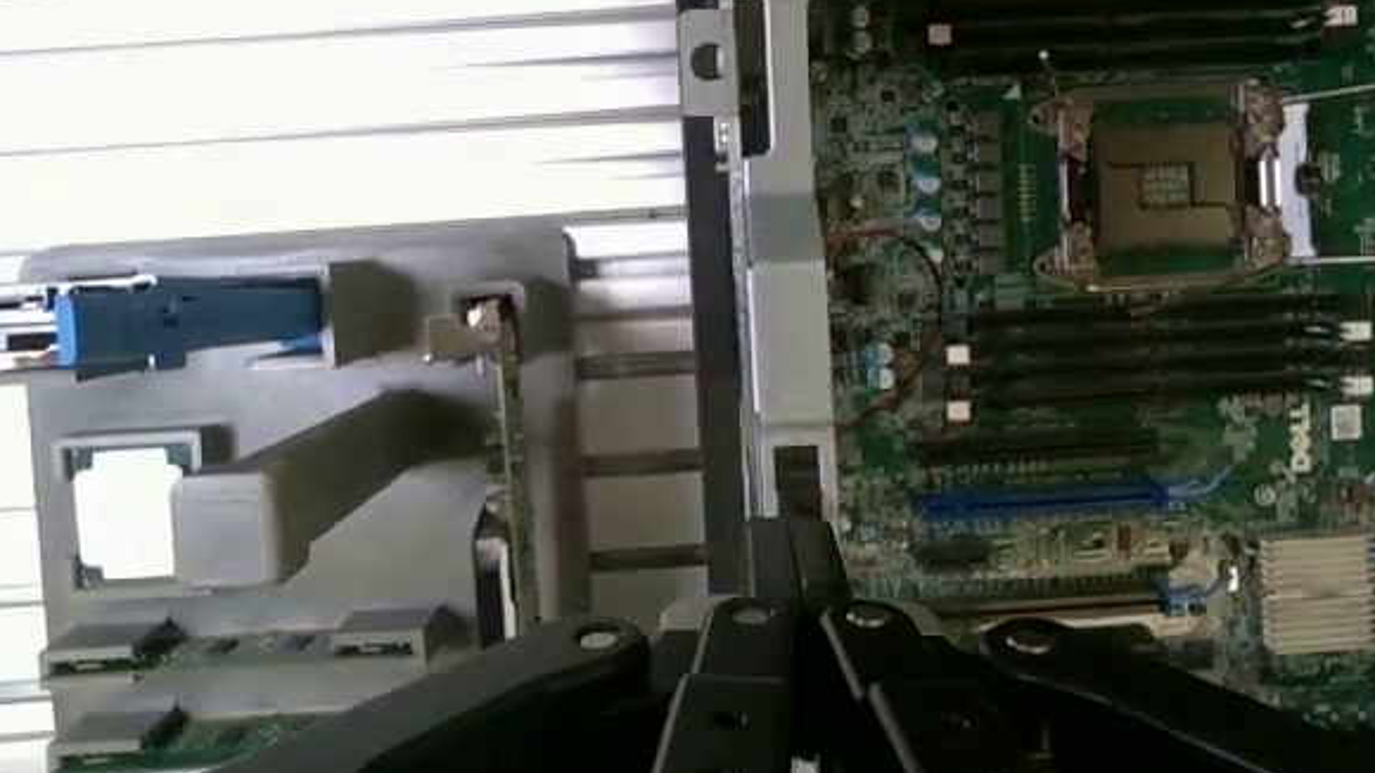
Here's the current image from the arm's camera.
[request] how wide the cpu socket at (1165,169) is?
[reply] Roughly 8.4 cm
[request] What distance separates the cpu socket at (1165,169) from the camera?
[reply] Roughly 35.2 cm
